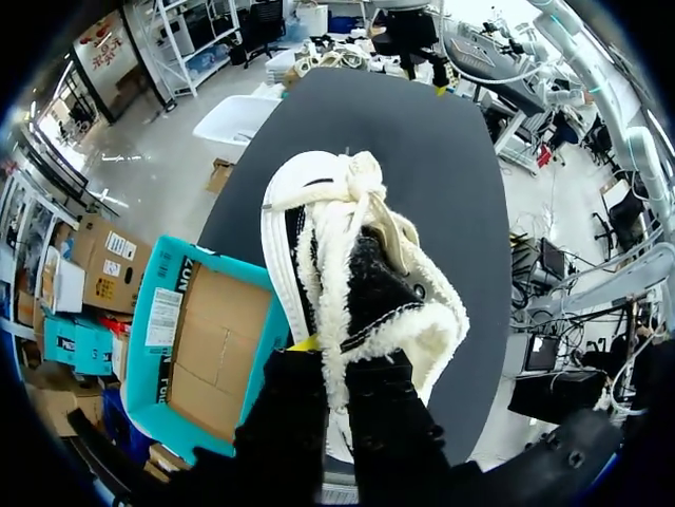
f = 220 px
Which of these is closer to the viewer: the surface at (393, 183) or the surface at (204, 153)?

That's the surface at (393, 183).

Which of these is closer to the viewer: the surface at (518, 145) or the surface at (193, 332)?

That's the surface at (193, 332).

Which of these is closer to the viewer: the surface at (494, 392) or the surface at (323, 136)?

That's the surface at (494, 392).

I'm checking: the surface at (253, 351) further than 80 cm from the camera? (Y/N)

N.

Tell me how far it is between the surface at (518, 145) and the surface at (393, 183). Report lengths in centimeters.

Close to 175.5 cm.

